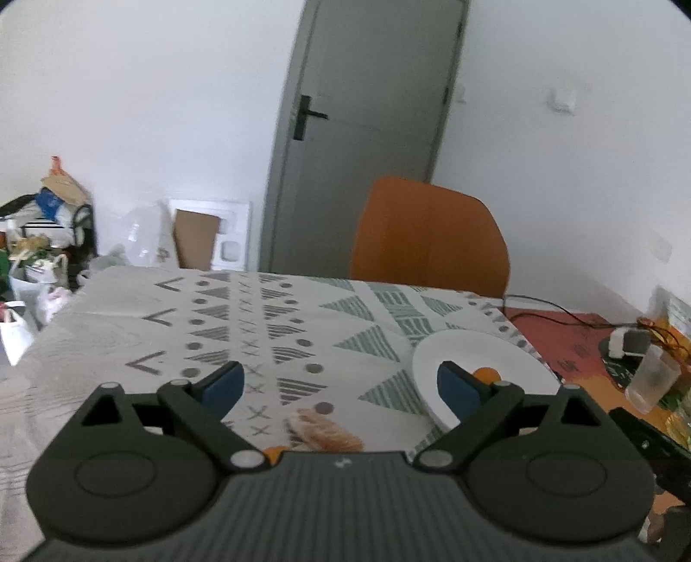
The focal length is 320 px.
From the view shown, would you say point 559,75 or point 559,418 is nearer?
point 559,418

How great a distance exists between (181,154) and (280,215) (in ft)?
2.042

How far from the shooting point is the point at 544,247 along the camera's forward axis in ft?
3.164

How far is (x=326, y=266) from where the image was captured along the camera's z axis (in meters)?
1.830

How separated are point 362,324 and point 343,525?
38.5cm

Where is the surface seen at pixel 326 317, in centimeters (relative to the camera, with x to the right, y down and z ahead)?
(-2.1, 3.7, 42.4)

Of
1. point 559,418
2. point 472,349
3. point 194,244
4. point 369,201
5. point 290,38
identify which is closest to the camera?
point 559,418

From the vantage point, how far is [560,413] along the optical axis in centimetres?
6.8

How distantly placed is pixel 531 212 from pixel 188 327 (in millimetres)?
1156

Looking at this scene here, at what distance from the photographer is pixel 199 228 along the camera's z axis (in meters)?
1.508

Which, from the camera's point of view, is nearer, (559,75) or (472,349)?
(472,349)

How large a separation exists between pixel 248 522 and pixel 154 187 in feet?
5.754

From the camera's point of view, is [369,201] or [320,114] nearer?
[369,201]

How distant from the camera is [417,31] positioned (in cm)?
127.7

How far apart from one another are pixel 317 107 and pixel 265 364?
1461 mm

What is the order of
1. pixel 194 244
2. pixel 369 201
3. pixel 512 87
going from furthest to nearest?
pixel 194 244 → pixel 512 87 → pixel 369 201

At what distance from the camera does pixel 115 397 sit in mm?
74

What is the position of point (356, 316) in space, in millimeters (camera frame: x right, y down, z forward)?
(18, 37, 437)

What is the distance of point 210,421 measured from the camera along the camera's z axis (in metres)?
0.073

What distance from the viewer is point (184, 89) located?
3.961 ft

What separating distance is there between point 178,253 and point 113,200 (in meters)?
0.498

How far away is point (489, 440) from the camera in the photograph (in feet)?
0.223

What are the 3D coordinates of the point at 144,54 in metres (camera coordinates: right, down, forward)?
(-0.988, -1.168, 1.044)
